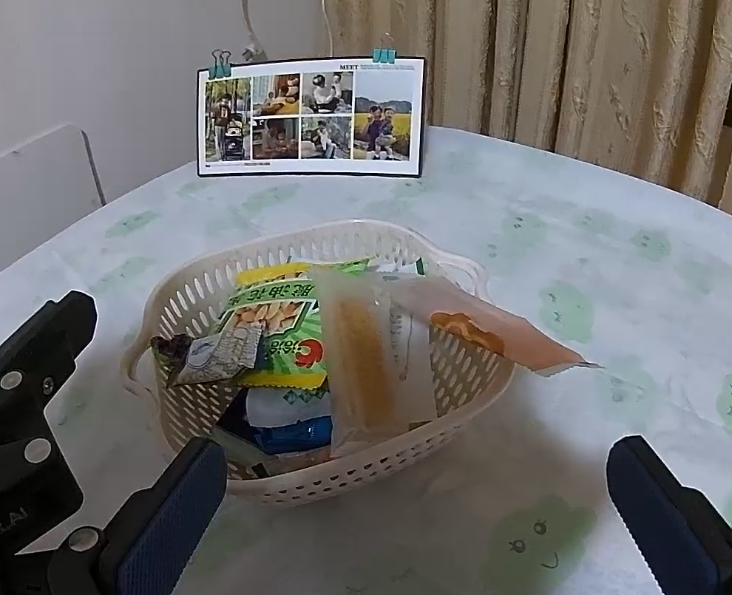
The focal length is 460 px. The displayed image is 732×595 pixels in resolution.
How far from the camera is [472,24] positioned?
0.843 meters

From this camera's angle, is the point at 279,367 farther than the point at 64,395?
No

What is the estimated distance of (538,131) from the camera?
2.858ft

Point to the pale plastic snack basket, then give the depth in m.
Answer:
[322, 369], 0.183 m

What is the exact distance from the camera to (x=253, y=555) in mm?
188

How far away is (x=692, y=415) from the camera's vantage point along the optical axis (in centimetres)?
22.8

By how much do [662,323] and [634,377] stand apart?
7.4 centimetres

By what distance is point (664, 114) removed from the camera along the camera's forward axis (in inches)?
26.40

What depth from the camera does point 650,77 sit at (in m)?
0.701

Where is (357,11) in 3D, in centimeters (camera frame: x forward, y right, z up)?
(103.9, -4.1, 75.9)

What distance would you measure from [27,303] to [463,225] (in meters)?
0.444

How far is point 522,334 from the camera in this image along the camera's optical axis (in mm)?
164

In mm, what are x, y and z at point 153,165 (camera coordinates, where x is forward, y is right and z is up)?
(975, -514, 313)

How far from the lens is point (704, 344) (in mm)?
275

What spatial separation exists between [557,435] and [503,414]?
3.4cm

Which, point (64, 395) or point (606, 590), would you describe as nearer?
point (606, 590)

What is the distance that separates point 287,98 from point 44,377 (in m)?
0.480
